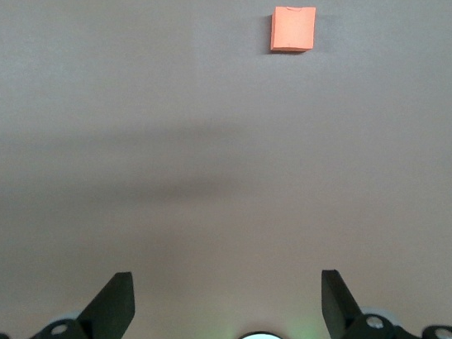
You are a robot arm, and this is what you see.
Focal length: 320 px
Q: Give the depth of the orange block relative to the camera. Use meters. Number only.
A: 0.50
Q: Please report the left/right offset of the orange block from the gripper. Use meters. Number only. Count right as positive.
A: 0.08
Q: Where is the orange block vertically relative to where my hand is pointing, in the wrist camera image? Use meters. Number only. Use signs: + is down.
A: -0.23
